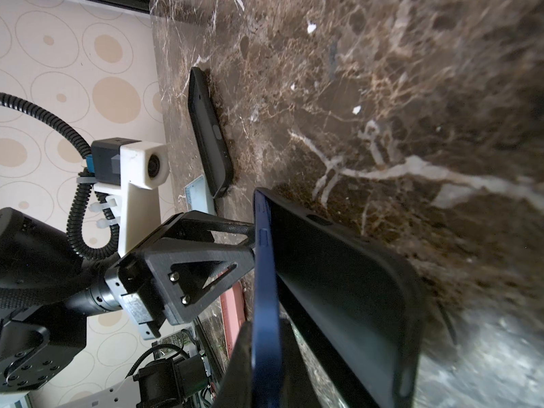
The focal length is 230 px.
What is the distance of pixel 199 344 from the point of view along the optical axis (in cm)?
54.4

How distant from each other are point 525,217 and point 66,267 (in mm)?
280

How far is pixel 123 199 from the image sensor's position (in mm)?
174

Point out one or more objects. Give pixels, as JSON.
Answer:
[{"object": "black phone case", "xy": [347, 282]}]

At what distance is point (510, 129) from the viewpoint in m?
0.071

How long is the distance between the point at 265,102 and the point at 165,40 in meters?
0.396

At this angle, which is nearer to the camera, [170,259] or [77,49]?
[170,259]

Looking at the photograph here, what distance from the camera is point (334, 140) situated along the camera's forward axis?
0.422 ft

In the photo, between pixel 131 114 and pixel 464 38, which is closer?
pixel 464 38

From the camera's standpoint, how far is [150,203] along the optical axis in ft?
0.656

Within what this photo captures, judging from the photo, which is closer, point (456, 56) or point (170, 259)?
point (456, 56)

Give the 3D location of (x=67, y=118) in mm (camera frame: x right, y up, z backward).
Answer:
(-492, 191, -535)

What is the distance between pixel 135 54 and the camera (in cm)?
58.4

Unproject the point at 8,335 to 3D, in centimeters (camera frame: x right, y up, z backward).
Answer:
(-21.6, -10.1, -18.2)

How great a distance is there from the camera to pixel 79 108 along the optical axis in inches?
21.44

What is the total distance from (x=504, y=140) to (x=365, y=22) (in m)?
0.073

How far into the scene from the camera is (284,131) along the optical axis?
0.544ft

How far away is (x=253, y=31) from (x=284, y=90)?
63mm
